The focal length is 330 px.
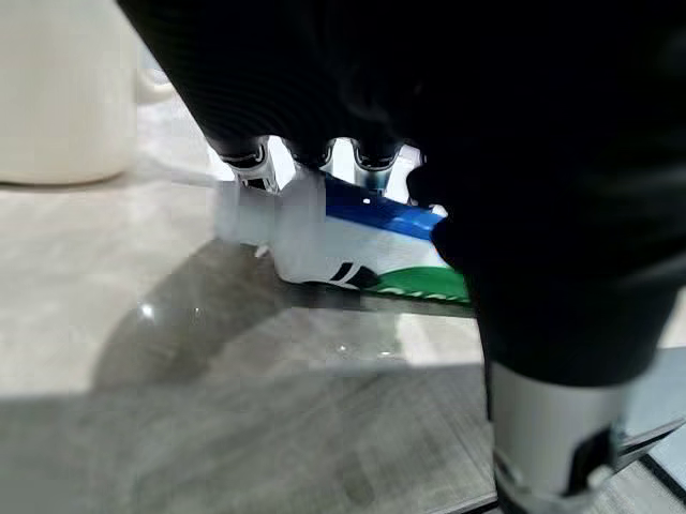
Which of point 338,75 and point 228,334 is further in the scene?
point 228,334

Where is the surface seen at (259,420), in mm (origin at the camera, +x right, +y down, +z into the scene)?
(-38, 60, 143)

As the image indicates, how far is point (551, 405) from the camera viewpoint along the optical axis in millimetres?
80

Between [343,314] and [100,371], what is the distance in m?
0.091

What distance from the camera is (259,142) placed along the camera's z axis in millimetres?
106

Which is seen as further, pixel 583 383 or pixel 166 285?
pixel 166 285

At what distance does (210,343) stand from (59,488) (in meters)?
0.073

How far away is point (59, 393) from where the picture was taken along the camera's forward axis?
0.342ft

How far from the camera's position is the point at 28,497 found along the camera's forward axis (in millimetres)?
117

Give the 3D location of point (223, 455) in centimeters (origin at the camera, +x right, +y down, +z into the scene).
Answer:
(-5.4, 7.6, 14.5)

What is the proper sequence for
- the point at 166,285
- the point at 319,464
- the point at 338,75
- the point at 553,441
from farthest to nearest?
the point at 319,464 > the point at 166,285 > the point at 553,441 > the point at 338,75

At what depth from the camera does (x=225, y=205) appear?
11.7 cm

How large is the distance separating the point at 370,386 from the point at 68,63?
0.183m

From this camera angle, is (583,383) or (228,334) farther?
(228,334)

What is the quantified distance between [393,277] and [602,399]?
86 millimetres

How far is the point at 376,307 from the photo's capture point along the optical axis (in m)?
0.165

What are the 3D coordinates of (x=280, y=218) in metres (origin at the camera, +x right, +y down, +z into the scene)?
(-0.025, -0.022, 0.122)

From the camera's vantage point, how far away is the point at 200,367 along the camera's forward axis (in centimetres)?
12.1

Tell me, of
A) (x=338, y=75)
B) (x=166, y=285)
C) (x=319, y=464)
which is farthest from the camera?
(x=319, y=464)

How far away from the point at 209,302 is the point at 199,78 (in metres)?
0.083

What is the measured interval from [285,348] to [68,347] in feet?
0.231

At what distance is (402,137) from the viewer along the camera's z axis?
0.068 metres

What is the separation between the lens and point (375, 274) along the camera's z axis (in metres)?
0.148
